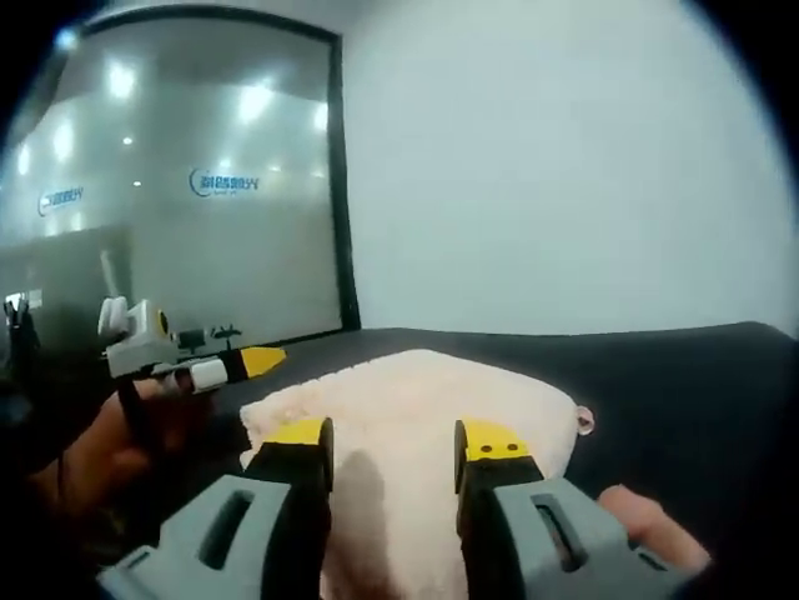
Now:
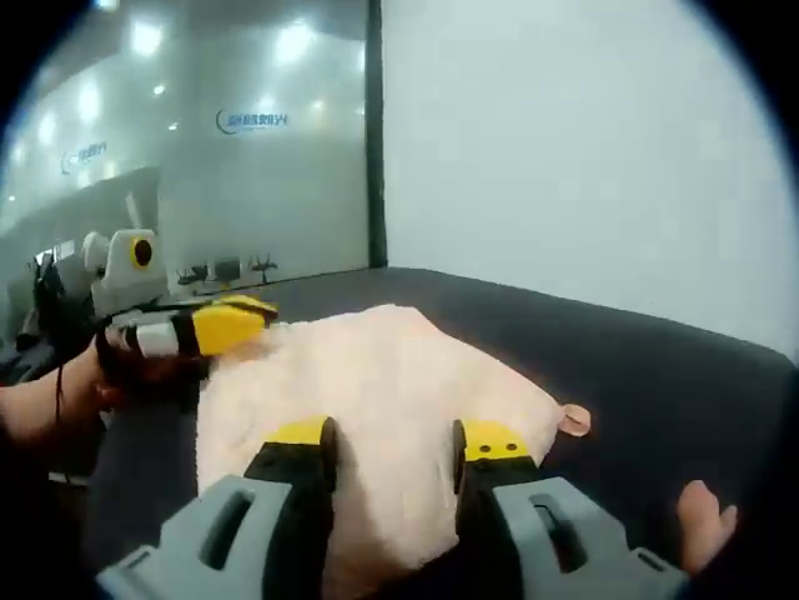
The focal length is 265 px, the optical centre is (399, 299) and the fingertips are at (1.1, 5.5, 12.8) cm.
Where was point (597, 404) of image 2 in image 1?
[600, 402]
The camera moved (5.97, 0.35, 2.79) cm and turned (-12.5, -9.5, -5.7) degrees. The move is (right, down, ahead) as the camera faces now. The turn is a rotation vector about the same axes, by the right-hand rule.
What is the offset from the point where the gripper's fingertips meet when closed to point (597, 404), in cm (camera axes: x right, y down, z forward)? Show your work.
Same point in image 1: (600, 402)
Lens distortion: too large to triangulate
Estimated depth ≈ 14.5 cm
Right of the camera ≈ 14.8 cm
Down from the camera ≈ 7.8 cm
Offset = (right, down, depth) − fingertips = (14.8, 7.8, 14.5) − (1.1, 5.5, 12.8) = (13.7, 2.3, 1.7) cm
Between the fingers? no
